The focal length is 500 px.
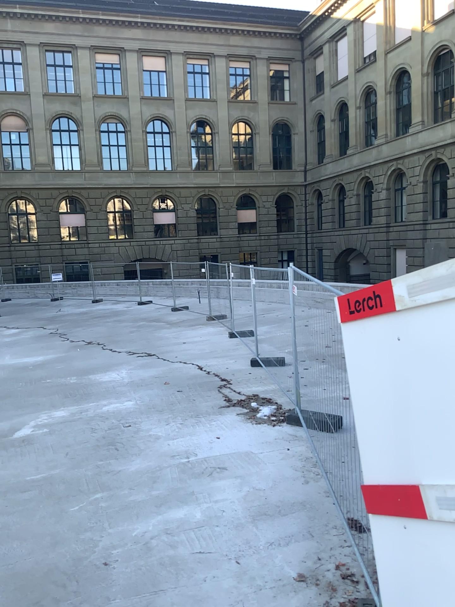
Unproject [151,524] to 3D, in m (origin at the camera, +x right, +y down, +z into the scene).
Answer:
(-0.62, 1.89, 4.18)

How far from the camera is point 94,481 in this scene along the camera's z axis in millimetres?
4883

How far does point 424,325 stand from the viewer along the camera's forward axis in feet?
7.16

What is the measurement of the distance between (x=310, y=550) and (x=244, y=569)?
0.54 meters

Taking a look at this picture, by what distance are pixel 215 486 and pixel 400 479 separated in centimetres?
271

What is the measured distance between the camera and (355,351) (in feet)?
8.79

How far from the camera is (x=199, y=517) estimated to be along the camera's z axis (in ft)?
14.0

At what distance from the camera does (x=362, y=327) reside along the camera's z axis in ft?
8.49

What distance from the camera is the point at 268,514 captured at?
427cm

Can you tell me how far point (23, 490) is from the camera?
4730 millimetres

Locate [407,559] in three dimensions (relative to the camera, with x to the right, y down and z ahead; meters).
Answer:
(0.85, 1.24, 2.36)

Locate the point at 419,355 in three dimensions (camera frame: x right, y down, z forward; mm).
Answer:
(851, 259, 2211)

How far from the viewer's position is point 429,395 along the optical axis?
7.12 ft

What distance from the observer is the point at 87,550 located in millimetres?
3879
